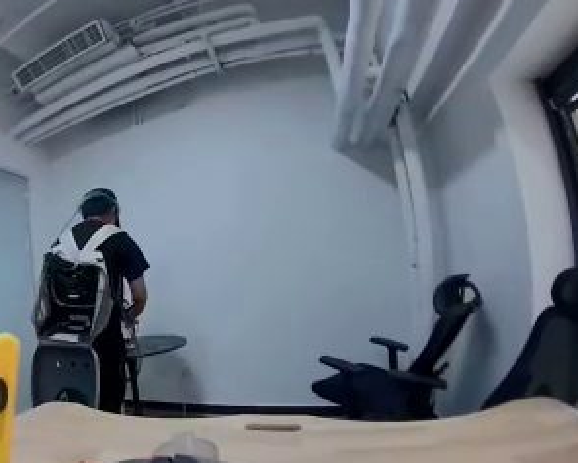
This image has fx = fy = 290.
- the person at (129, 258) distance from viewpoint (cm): 121.3
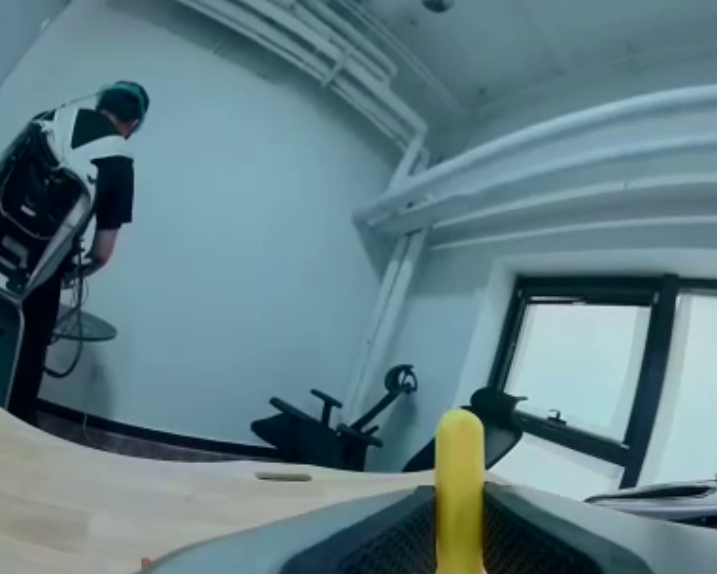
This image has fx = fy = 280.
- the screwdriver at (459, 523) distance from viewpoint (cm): 7.7
